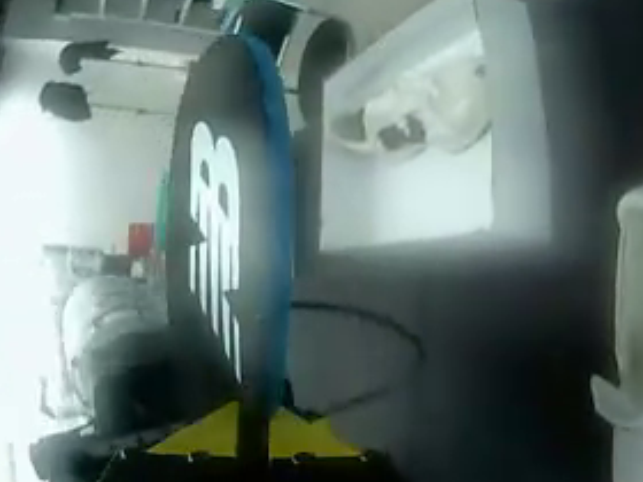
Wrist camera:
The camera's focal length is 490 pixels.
How far apart are point x=559, y=244 and point x=150, y=191 in real space, point to point? Tell me briefly. -> Point x=559, y=244 and point x=150, y=191 sit about 4235 mm from each other.
i need the depth for point x=448, y=434
Use a full sentence. -> From the viewpoint of this photo, point x=448, y=434 is 601 mm away.
Roughly how far is point x=448, y=434 from point x=460, y=418 in the actual scene? Tell me briefly. -> The distance of point x=448, y=434 from point x=460, y=418 is about 34 mm.
Depth estimate for point x=460, y=418, please. Tell me briefly. -> The camera sees point x=460, y=418 at a depth of 586 mm.
At what distance from the camera does point x=559, y=244 appear? Use a full sentence. -> The estimated depth of point x=559, y=244 from the camera is 475 mm.
Work out how far point x=111, y=136 is from the camera's viewpoint. Use a full sentence. -> From where the picture was taken, point x=111, y=136 is about 4152 mm away.
Give the depth of point x=150, y=191 relative to the camera. Tell me briefly. -> Judging by eye, point x=150, y=191 is 4266 mm from the camera.
What depth does the camera see point x=416, y=127 at? Use a full sentence. -> Relative to the camera, point x=416, y=127 sits at a depth of 619 mm.
